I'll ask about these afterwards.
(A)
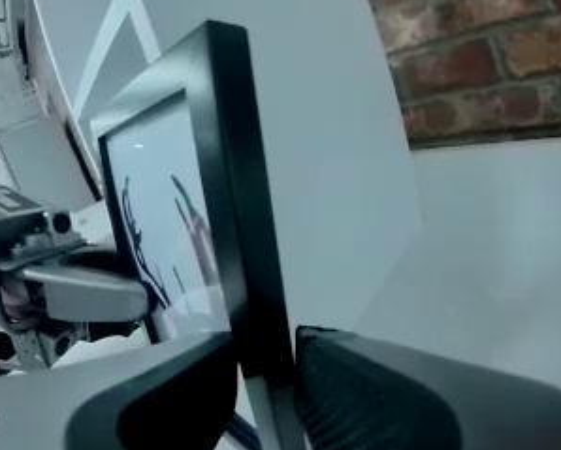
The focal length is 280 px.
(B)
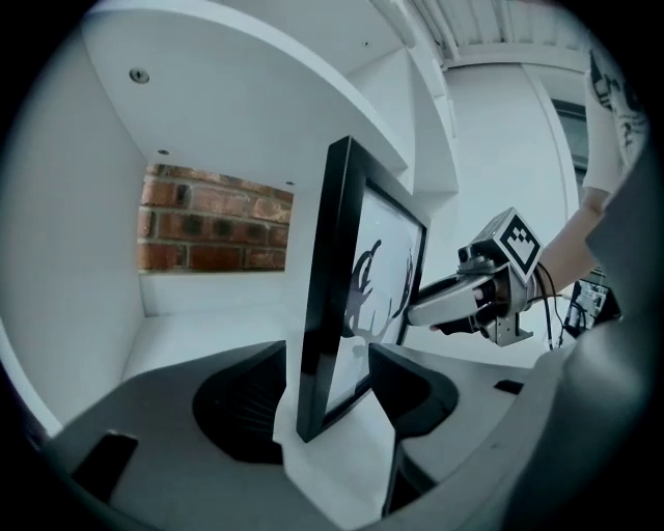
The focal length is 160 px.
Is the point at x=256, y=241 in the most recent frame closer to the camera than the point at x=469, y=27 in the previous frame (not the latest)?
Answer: No.
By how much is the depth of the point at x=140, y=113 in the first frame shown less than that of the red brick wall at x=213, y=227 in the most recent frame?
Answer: 6.1 in.
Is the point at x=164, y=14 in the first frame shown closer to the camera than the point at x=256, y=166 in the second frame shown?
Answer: Yes.
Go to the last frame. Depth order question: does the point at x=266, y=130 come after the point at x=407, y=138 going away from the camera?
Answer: No.
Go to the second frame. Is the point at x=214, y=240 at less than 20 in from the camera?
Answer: Yes.
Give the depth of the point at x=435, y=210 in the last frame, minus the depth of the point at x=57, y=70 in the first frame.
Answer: 17.4 in.
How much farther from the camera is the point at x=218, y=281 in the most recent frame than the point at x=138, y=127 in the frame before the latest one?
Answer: 4.4 in.
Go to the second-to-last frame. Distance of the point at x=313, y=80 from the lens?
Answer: 6.5 in.
